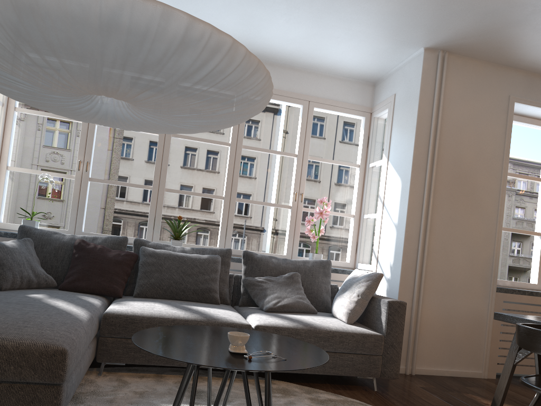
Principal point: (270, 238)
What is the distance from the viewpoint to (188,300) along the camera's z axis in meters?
3.62

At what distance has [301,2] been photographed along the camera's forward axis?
3.52m

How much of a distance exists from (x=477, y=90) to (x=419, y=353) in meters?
2.37

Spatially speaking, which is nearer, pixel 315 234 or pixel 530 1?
pixel 530 1

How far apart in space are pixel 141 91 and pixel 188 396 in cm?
173

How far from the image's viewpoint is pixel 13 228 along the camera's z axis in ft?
13.6

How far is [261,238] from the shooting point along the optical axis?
5758 centimetres

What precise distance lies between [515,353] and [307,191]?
173ft

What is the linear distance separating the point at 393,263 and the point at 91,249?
8.24 feet

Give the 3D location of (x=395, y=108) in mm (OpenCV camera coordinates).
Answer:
(1185, -1223, 4413)

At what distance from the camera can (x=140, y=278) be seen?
11.7 ft

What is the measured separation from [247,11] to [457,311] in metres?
3.07

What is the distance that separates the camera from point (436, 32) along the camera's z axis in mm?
3740

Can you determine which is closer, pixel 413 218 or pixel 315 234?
pixel 413 218

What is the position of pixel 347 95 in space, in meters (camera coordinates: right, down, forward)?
(0.80, -1.49, 4.88)

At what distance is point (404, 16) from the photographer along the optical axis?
3.56m

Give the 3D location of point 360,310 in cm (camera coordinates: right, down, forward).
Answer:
(66, 53, 347)

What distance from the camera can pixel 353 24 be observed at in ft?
12.3

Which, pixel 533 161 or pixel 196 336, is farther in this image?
pixel 533 161

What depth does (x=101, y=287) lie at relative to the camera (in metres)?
3.43

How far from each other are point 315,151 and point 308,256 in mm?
12272

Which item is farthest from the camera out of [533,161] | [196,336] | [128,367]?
[533,161]

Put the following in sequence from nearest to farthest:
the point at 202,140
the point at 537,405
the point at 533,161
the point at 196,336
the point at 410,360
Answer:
1. the point at 196,336
2. the point at 537,405
3. the point at 410,360
4. the point at 202,140
5. the point at 533,161
